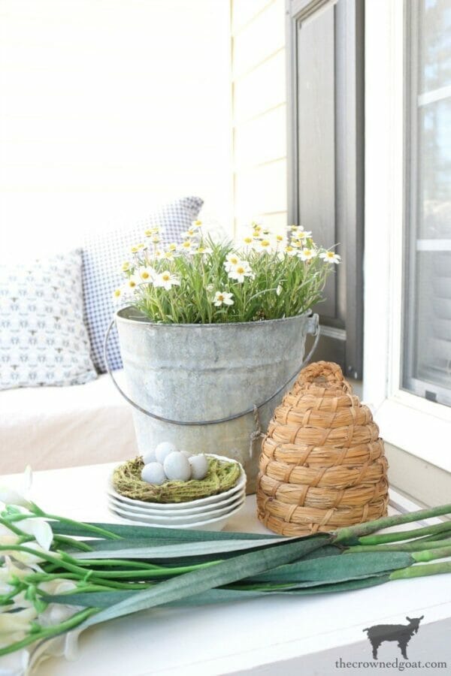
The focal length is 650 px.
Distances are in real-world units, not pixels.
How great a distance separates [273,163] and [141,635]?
209cm

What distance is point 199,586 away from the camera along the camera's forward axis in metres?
0.63

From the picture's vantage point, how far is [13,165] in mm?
2762

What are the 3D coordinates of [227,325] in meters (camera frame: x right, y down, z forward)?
(0.00, -0.02, 0.94)

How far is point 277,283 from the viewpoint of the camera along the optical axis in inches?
40.2

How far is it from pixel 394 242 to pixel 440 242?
14cm

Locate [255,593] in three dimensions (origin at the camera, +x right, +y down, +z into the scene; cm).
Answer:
(3, 26, 67)

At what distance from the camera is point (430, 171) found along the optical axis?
132 cm

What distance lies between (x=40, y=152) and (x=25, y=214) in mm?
275

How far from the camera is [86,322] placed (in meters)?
2.12

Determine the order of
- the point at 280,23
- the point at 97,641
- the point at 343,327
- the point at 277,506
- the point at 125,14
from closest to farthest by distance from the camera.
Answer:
the point at 97,641, the point at 277,506, the point at 343,327, the point at 280,23, the point at 125,14

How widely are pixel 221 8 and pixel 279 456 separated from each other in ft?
8.68

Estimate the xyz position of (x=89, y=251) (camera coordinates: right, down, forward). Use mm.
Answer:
(-462, -291, 2215)

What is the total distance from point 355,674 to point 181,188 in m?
2.61

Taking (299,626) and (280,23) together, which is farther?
(280,23)

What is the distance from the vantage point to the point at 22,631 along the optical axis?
0.56m

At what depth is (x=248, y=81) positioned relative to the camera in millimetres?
2717

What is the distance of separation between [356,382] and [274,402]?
2.33 ft

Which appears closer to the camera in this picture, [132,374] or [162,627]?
[162,627]

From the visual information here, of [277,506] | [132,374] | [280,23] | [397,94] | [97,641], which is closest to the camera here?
[97,641]

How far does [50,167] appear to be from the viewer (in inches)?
110

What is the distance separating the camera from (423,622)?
66cm

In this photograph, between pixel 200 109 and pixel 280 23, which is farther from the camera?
pixel 200 109
